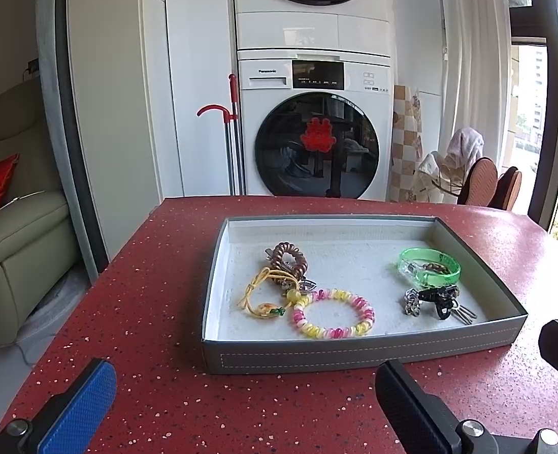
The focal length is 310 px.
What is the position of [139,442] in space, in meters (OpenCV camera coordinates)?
(-0.089, 0.138, 0.153)

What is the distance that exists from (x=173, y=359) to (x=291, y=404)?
10.2 cm

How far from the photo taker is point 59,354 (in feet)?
0.706

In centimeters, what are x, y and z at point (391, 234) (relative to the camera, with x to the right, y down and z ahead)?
(15.1, 0.7, 40.3)

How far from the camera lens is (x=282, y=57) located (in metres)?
1.046

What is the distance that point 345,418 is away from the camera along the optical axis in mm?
178

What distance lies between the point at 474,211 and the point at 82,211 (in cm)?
115.9

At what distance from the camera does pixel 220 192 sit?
1290 millimetres

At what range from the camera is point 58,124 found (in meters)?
0.821

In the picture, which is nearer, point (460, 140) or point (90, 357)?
point (90, 357)

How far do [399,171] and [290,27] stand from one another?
0.746m

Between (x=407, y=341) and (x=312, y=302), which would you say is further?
(x=312, y=302)

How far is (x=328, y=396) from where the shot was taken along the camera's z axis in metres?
0.196

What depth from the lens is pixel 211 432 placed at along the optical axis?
167 millimetres

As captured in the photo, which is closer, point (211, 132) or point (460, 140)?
point (460, 140)

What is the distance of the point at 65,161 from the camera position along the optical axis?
2.886ft

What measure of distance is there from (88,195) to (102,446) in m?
1.000

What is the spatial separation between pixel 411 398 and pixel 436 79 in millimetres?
1546

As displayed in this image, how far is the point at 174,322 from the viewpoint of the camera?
10.49 inches

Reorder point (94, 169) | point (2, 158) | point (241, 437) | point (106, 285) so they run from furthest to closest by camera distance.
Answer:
point (2, 158) > point (94, 169) > point (106, 285) > point (241, 437)

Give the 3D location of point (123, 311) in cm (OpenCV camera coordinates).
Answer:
(-15.5, 8.2, 27.6)

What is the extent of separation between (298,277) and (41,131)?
4.251ft

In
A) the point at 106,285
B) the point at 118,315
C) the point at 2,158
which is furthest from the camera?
the point at 2,158
